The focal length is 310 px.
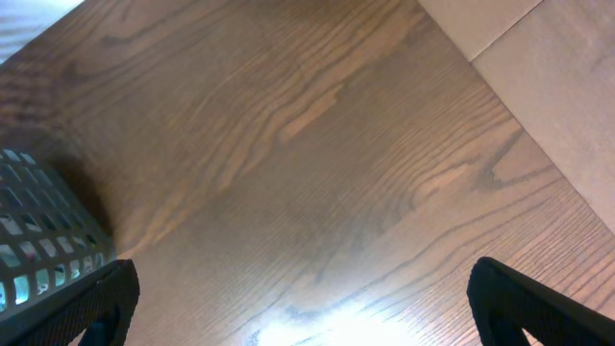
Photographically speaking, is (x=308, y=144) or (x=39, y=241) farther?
(x=308, y=144)

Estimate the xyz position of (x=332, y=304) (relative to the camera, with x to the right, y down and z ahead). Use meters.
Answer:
(0.038, 0.179, 0.420)

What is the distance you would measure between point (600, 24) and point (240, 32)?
0.40 metres

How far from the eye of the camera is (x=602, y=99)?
0.30m

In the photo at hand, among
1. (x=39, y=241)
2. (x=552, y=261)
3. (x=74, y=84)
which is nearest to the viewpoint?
(x=39, y=241)

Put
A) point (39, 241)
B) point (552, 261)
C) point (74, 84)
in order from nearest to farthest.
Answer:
point (39, 241) < point (552, 261) < point (74, 84)

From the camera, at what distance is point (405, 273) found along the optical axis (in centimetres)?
41.8

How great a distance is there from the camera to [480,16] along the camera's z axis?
0.36 meters

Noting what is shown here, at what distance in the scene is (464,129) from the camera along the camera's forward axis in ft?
1.40

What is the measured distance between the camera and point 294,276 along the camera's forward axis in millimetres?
425

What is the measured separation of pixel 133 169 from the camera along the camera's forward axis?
1.458 feet

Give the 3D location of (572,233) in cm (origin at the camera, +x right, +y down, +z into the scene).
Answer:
(35.7, 8.2, 41.1)

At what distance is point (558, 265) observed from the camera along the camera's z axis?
41.0cm

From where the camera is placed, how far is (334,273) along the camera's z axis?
423 millimetres

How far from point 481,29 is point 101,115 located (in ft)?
1.72

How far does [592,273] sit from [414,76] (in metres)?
0.35

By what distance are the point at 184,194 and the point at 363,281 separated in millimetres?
274

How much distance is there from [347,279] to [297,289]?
0.07 metres

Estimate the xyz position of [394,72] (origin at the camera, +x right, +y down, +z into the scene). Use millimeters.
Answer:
(125, -138, 435)

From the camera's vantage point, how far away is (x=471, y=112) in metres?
0.43

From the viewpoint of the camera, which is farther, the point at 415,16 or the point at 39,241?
the point at 415,16

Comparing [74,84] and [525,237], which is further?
[74,84]

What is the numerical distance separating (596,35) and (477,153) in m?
0.18
